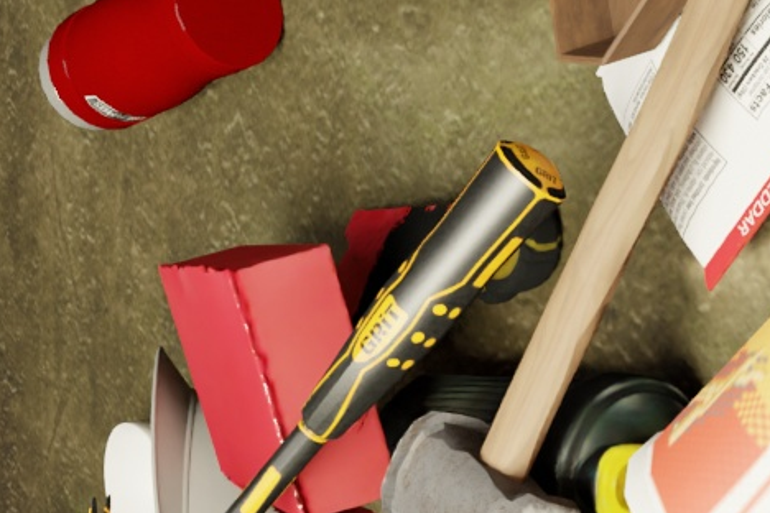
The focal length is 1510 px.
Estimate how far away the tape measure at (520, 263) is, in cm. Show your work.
Endpoints: (562, 208), (484, 303)
Actual span ≈ 6.5 cm
Span in the image = √((562 - 484)² + (303 - 208)²) = 123 px
Distance = focal length × actual span / span in the image = 1510 × 6.5 / 123 = 79.8 cm
